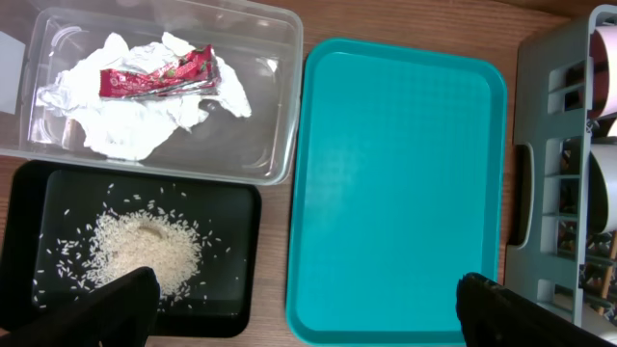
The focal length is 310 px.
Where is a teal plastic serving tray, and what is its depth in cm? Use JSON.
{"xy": [397, 189], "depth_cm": 44.7}
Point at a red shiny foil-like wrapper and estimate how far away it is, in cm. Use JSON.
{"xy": [189, 75], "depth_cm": 36.3}
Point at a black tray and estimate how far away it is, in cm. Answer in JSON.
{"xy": [56, 188], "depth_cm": 37.6}
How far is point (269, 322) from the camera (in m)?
0.411
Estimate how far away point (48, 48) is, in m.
0.375
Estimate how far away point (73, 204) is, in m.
0.379
